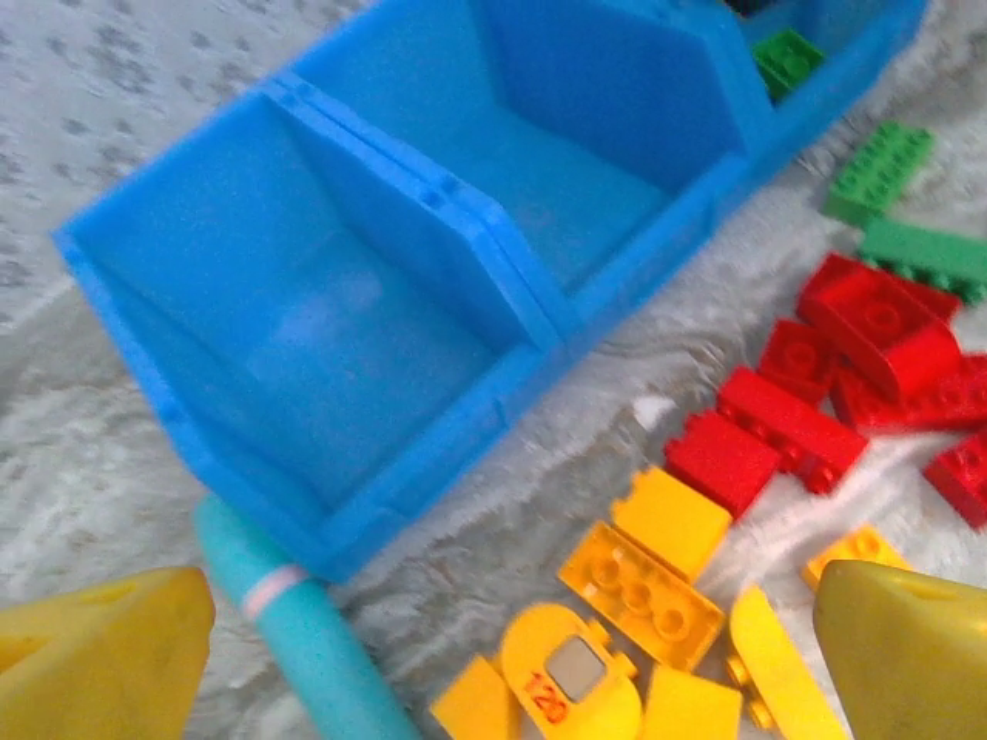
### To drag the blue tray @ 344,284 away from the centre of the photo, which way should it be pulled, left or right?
left

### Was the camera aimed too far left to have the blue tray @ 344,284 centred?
no

